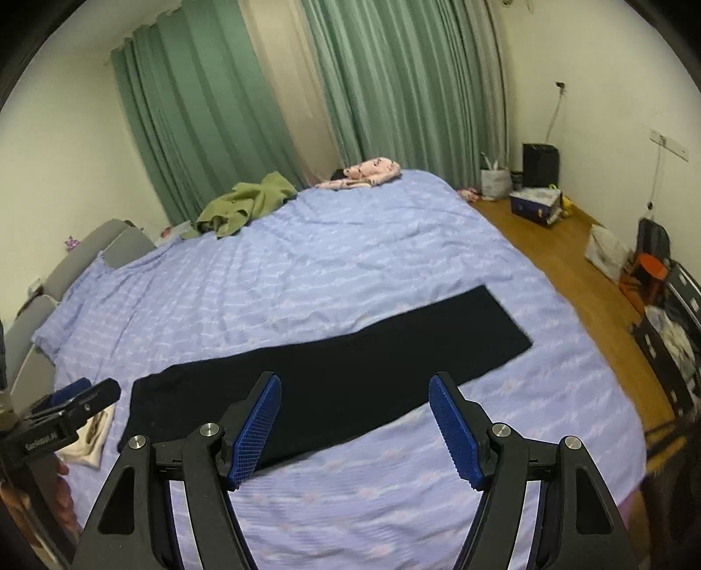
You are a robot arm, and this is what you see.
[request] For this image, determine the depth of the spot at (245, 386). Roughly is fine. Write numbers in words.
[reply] Forty-nine centimetres.
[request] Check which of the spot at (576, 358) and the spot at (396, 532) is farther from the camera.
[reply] The spot at (576, 358).
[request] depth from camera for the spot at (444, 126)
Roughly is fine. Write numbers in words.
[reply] One hundred eighty-four centimetres.
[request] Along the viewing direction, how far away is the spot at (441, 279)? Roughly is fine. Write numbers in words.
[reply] Sixty-two centimetres.
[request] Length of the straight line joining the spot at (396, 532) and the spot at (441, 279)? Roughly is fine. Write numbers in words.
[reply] Fifty-three centimetres.
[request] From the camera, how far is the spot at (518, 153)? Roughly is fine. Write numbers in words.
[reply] One hundred ninety-five centimetres.
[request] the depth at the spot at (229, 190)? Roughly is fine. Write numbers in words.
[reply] Two hundred six centimetres.
